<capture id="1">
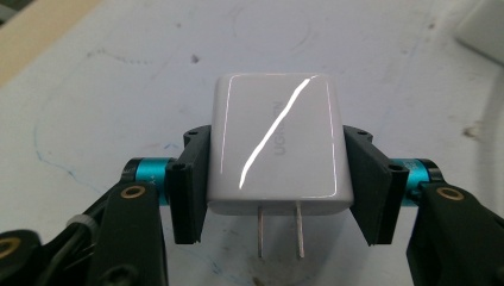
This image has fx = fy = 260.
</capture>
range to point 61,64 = 16.2 cm
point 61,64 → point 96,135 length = 6.3 cm
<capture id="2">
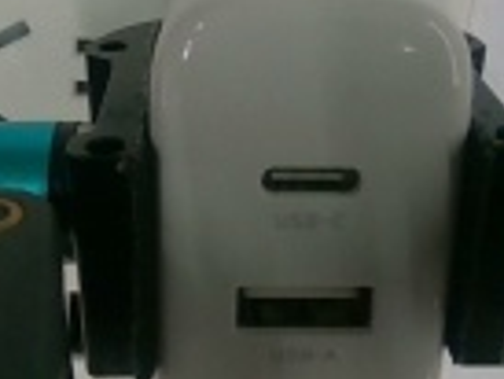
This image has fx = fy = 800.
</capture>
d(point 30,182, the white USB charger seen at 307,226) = 3.0 cm
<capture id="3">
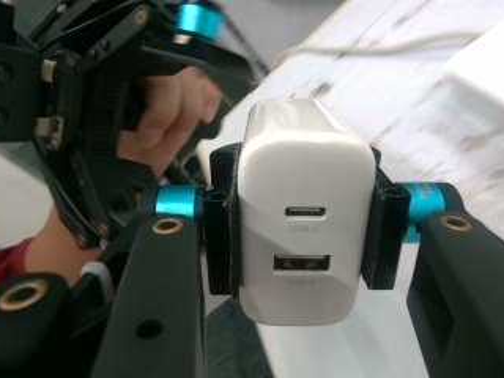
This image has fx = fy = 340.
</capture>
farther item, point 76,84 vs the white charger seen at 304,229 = Point 76,84
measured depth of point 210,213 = 8.4 cm
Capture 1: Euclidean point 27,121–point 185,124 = 9.1 cm
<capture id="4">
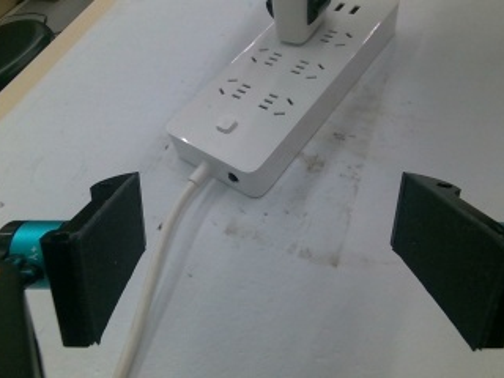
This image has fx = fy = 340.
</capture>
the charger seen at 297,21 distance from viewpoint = 26.5 cm
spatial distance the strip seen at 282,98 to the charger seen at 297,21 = 6.8 cm
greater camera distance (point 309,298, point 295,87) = Point 295,87
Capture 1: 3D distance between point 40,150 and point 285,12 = 16.7 cm
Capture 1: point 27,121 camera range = 14.5 cm
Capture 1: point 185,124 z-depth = 14.0 cm
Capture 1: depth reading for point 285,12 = 17.2 cm
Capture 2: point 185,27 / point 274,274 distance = 2.9 cm
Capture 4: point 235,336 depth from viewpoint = 19.1 cm
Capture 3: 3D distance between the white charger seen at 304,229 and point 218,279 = 2.7 cm
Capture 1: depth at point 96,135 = 13.9 cm
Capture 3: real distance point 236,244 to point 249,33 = 180.5 cm
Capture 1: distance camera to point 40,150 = 13.7 cm
